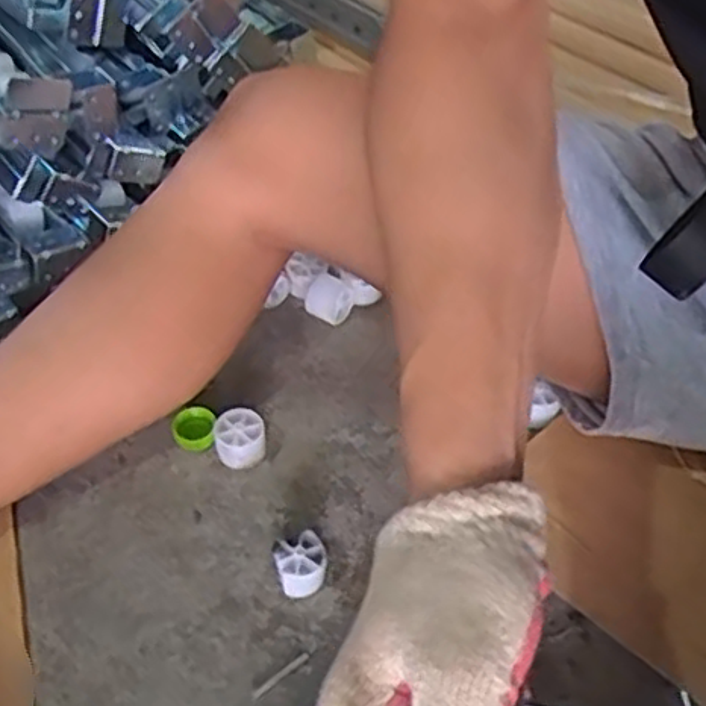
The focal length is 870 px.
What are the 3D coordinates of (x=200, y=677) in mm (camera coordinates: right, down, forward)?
(-89, 190, 509)

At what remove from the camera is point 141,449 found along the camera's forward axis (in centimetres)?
60.6

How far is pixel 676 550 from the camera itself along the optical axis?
0.532 meters

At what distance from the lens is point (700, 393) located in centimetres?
48.6

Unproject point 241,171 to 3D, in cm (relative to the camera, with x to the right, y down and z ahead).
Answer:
(-7.3, -11.9, 56.9)

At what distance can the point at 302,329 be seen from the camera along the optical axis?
0.692 meters

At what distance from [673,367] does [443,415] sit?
21.3 cm

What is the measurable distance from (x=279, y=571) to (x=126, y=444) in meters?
0.152

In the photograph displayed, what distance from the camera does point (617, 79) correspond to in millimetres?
762

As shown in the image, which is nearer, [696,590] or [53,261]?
[696,590]

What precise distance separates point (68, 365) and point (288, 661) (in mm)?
233

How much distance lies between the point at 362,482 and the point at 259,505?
0.072 m

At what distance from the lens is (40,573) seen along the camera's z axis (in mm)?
550

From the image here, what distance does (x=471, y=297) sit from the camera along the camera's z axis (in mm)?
352

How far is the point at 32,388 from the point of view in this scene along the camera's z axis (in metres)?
0.558

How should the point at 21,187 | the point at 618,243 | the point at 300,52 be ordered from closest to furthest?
the point at 618,243 → the point at 21,187 → the point at 300,52

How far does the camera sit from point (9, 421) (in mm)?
551

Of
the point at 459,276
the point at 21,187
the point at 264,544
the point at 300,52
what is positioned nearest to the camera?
the point at 459,276

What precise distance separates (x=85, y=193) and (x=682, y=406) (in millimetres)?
432

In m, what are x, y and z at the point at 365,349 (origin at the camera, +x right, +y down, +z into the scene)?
(0.009, -0.003, 0.669)

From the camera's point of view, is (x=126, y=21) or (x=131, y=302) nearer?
(x=131, y=302)

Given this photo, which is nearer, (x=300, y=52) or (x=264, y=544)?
(x=264, y=544)
